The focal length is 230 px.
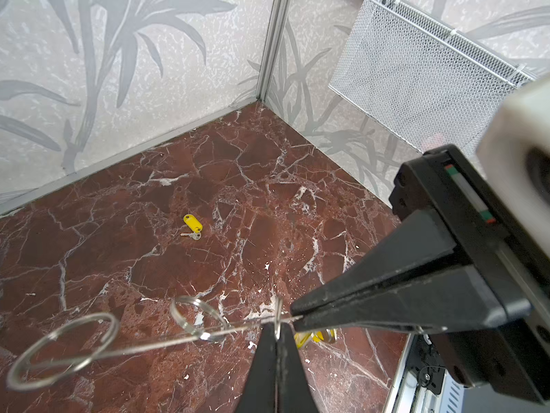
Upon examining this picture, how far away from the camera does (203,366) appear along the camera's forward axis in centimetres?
37.4

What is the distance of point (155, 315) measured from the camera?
39.3 cm

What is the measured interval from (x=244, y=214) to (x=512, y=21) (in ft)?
2.049

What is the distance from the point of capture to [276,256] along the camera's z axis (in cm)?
51.0

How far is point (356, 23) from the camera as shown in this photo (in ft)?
1.617

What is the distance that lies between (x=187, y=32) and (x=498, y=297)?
64.7 cm

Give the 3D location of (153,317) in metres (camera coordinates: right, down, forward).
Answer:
(-0.204, 0.175, 0.391)

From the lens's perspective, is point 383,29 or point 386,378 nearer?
point 386,378

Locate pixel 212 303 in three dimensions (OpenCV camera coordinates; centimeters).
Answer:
(-11.5, 16.7, 42.6)

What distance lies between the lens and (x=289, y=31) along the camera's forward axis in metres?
0.685

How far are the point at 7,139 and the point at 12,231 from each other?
0.477 feet

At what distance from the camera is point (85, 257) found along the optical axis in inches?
16.20

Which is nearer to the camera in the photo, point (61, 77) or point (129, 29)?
point (61, 77)

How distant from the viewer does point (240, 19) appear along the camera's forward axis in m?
0.603

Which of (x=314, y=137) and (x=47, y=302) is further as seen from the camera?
(x=314, y=137)

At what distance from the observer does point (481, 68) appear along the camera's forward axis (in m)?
0.438

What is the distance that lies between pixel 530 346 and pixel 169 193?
21.81 inches
